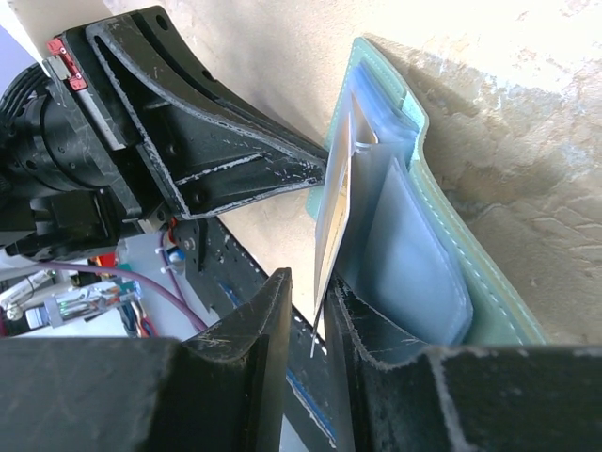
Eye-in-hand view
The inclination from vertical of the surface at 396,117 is 11°.
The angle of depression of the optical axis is 35°.
